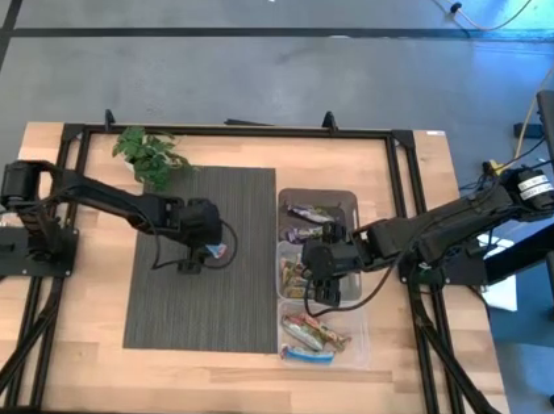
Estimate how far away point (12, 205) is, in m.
0.682
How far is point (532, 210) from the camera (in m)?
0.671
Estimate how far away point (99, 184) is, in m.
0.749
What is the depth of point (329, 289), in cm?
86.5
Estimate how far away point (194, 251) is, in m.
0.986
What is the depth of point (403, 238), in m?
0.728
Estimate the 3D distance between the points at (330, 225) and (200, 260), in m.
0.303
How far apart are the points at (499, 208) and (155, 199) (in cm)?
60.4
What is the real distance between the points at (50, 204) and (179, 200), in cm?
26.3
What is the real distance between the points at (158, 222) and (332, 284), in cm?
38.2
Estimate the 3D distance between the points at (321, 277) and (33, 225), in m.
0.598
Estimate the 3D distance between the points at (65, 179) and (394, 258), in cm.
58.4
